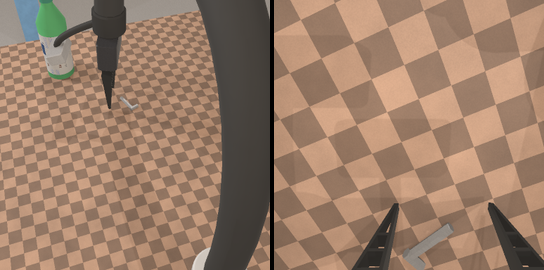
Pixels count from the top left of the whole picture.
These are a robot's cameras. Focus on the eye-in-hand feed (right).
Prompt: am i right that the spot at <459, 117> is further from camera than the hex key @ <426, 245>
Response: No

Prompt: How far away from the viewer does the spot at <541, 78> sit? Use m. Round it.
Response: The spot at <541, 78> sits about 0.12 m away.

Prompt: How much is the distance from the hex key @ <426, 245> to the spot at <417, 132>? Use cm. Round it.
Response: Just about 9 cm.

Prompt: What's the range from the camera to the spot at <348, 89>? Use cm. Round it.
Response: Roughly 14 cm.

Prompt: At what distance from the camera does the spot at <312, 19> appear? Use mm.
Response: It's roughly 127 mm from the lens.

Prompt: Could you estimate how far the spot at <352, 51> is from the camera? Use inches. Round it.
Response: Estimated at 5 in.

